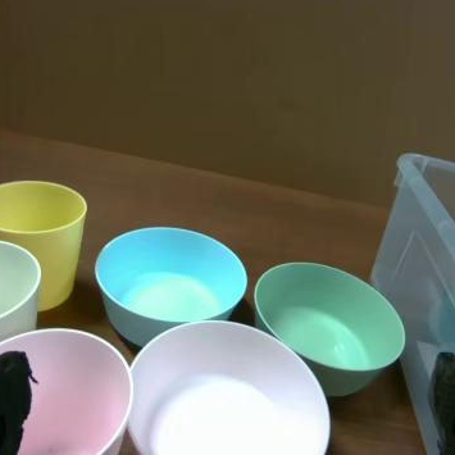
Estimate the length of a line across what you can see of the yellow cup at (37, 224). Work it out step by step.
Actual size ≈ 8.6 cm
Edges: (4, 184), (75, 270)
Apparent size = √((75 − 4)² + (270 − 184)²) = 112 px
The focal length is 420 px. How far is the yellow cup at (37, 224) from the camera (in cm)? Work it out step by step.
Depth = focal length × actual size / apparent size = 420 × 8.6 / 112 = 32.2 cm
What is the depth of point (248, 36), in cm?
53.3
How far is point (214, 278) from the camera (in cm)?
37.6
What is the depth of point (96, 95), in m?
0.585
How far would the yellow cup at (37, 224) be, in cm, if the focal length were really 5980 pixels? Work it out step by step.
Depth = focal length × actual size / apparent size = 5980 × 8.6 / 112 = 459.2 cm
